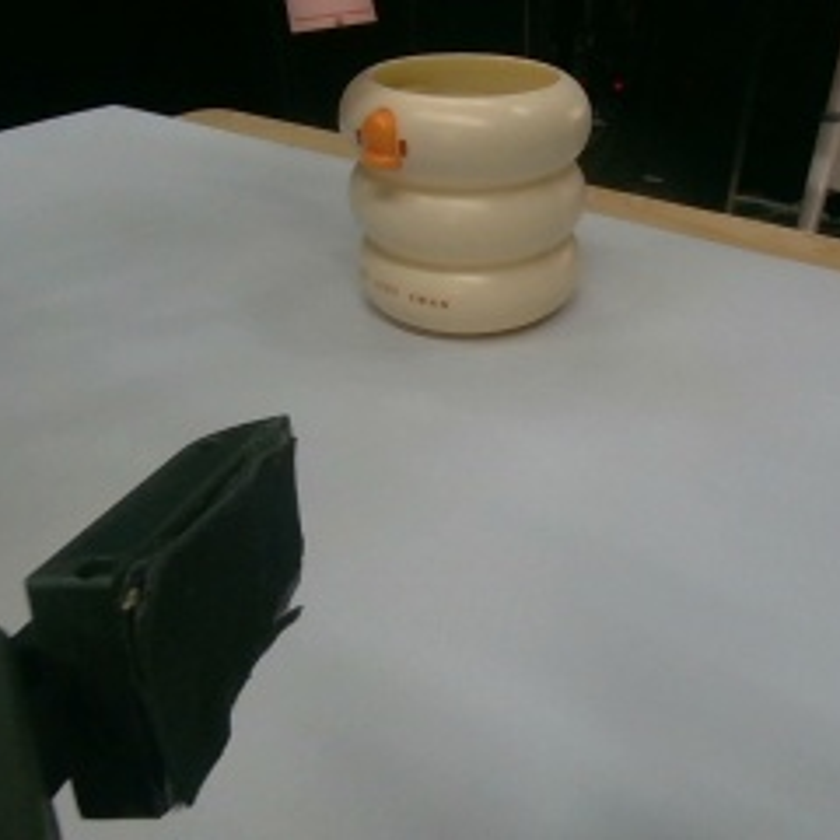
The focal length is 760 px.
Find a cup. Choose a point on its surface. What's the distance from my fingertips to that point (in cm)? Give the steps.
Where the fingertips would meet: pixel (591, 463), depth ≈ 11.2 cm
Cup: pixel (467, 124), depth ≈ 27.6 cm
Forward = object depth − fingertip depth = 27.6 − 11.2 = 16.4 cm
Right of the fingertips ≈ -3.2 cm
Down from the fingertips ≈ -11.4 cm
Total distance = √(forward² + right² + down²) = √(16.4² + (-3.2)² + (-11.4)²) = 20.2 cm
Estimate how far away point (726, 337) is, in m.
0.336
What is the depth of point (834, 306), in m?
0.364
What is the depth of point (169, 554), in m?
0.064
